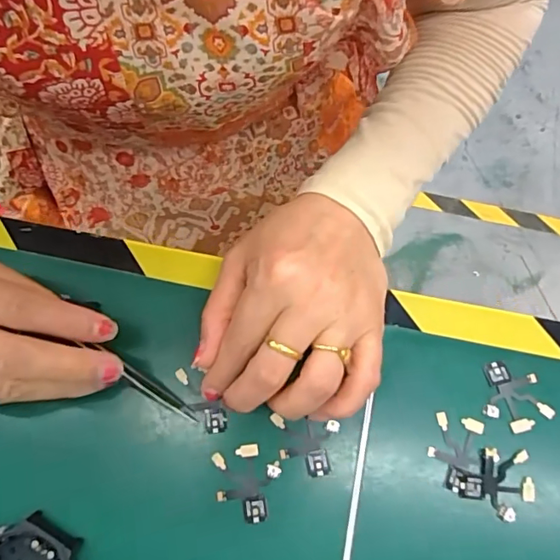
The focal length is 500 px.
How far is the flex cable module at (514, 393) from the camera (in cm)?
25.3
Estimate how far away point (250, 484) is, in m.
0.243
